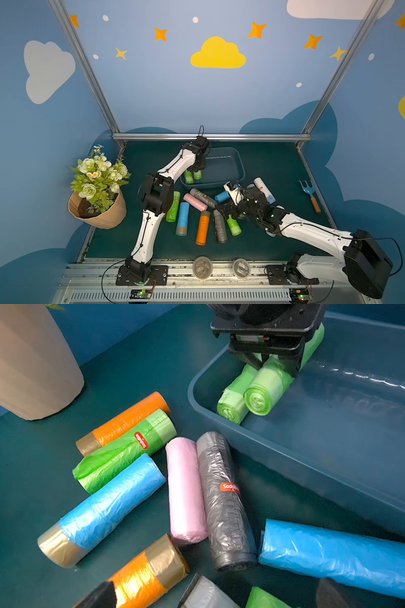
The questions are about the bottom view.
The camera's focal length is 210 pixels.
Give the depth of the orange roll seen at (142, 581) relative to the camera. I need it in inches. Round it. 8
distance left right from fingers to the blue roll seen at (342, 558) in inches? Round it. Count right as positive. 4
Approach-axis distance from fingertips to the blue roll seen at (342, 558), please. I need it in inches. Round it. 3
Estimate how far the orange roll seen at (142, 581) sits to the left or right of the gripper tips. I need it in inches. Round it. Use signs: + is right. -3
